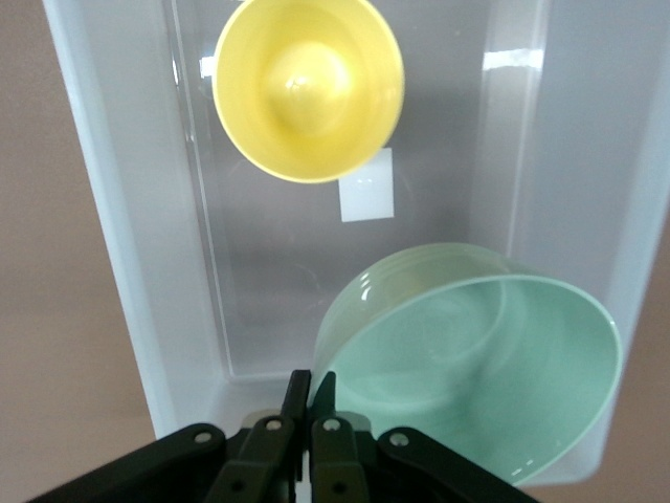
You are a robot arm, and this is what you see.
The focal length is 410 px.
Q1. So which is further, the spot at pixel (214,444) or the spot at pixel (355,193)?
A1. the spot at pixel (355,193)

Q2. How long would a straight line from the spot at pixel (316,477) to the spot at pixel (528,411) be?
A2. around 12.6 cm

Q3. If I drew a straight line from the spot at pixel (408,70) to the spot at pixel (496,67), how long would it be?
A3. around 5.4 cm

